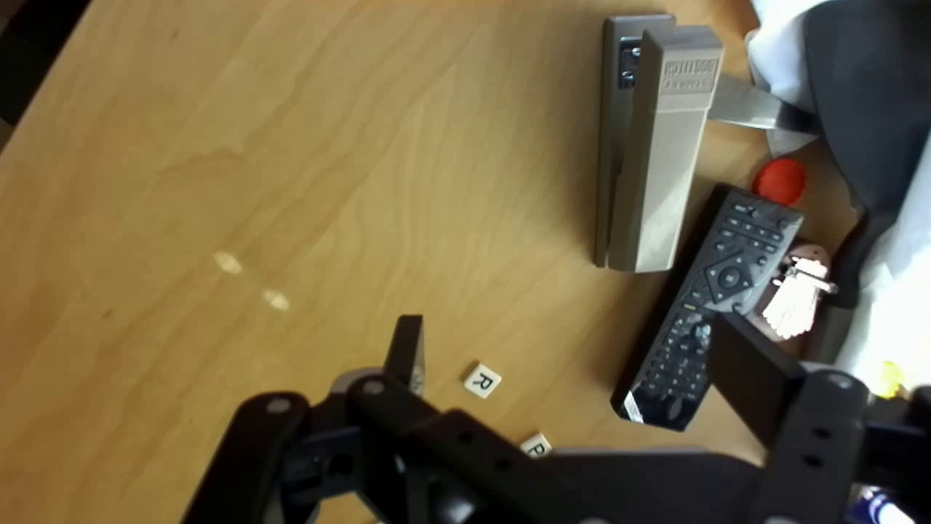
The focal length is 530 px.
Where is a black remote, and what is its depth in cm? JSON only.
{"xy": [692, 327], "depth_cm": 33.3}
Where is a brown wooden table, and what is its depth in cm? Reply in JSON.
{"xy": [328, 183], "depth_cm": 29.7}
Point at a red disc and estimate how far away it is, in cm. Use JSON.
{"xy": [780, 180], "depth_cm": 32.9}
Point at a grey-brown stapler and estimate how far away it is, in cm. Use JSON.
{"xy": [665, 152], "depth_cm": 28.6}
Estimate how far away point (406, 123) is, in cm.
29.2
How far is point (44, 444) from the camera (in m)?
0.331
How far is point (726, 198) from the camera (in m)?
0.309
